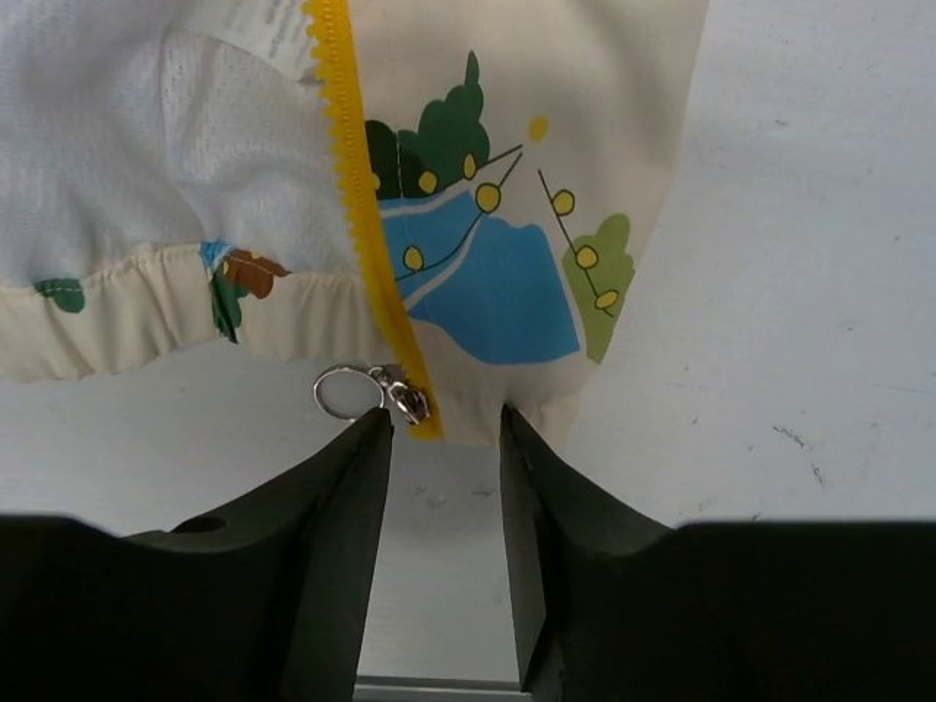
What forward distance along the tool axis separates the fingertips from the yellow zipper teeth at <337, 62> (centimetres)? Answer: 2.8 centimetres
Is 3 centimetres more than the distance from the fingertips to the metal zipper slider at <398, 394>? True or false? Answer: True
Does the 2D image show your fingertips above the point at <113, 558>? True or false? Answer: True
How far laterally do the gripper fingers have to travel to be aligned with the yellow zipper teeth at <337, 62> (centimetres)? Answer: 1.8 centimetres left
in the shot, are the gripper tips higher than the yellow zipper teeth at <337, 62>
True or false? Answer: False
